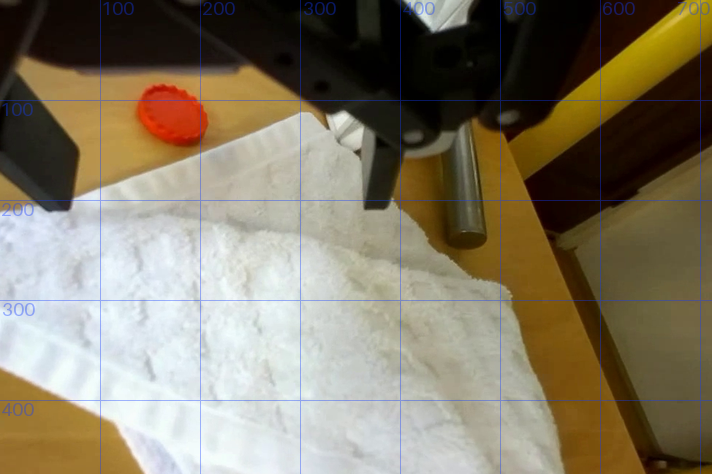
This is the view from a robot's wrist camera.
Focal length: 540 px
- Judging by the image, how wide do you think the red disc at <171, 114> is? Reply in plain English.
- Side to side, the width of the red disc at <171, 114> is about 3.2 centimetres.
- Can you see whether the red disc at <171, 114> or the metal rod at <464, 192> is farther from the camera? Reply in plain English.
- Of the red disc at <171, 114> and the metal rod at <464, 192>, the camera is farther from the metal rod.
